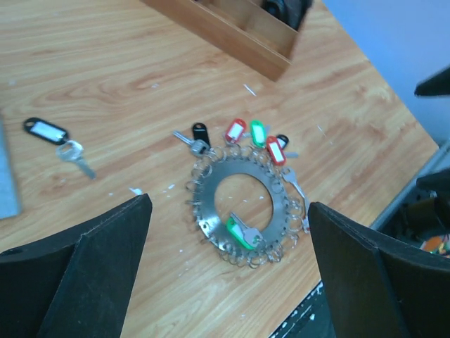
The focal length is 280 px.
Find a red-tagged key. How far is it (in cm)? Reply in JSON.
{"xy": [277, 153], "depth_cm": 41.3}
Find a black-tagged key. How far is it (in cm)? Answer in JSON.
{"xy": [38, 127], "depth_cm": 30.5}
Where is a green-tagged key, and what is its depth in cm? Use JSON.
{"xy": [256, 127], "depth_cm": 42.6}
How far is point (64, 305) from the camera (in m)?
0.075
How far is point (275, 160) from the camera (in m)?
0.408
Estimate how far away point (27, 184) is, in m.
0.281
